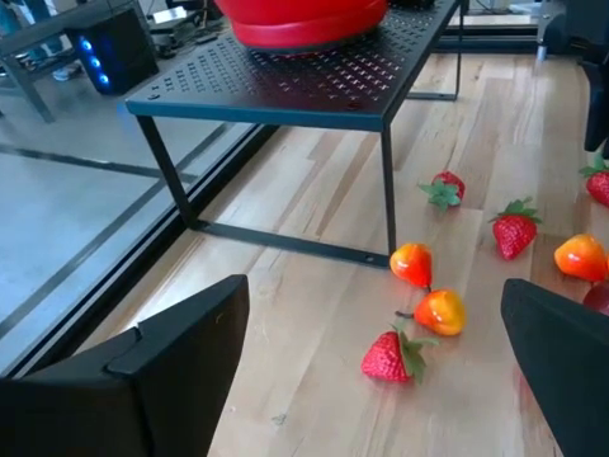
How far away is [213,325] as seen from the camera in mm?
85

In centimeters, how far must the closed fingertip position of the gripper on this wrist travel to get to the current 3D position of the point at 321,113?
18.5

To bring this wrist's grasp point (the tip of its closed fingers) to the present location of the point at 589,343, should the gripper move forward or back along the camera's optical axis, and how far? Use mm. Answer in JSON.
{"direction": "back", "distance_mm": 38}

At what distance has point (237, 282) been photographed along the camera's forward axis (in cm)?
10.2

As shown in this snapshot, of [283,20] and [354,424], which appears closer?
[354,424]

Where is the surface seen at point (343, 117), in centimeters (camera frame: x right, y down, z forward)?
(2.5, -7.0, 26.0)

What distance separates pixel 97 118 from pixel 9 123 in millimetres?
708

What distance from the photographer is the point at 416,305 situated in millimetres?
302

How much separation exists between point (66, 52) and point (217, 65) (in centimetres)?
348.4

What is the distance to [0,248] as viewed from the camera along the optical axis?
76.92 inches

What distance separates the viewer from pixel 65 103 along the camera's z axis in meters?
3.222

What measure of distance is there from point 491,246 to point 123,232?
1.798 meters

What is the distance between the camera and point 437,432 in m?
0.233

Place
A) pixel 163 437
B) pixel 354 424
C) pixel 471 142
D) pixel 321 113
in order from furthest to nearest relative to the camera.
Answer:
pixel 471 142 > pixel 321 113 > pixel 354 424 > pixel 163 437

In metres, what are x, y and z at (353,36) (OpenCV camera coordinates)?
(0.041, -0.159, 0.338)

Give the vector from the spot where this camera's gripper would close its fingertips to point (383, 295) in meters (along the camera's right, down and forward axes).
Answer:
(0.042, 0.032, 0.208)

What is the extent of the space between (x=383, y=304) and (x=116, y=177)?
2.229m

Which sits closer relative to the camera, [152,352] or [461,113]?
[152,352]

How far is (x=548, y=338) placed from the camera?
0.270 feet

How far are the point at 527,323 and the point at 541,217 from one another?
0.297m

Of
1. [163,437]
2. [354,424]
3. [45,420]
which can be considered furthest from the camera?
[354,424]

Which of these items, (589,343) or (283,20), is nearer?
(589,343)

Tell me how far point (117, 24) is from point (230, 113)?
10.979 ft

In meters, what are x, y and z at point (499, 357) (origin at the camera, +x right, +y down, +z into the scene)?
(0.128, 0.085, 0.257)

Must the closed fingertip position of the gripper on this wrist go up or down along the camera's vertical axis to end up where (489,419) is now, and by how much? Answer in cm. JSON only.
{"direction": "down", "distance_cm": 9.3}

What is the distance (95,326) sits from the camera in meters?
0.351

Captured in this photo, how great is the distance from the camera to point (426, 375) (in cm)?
26.0
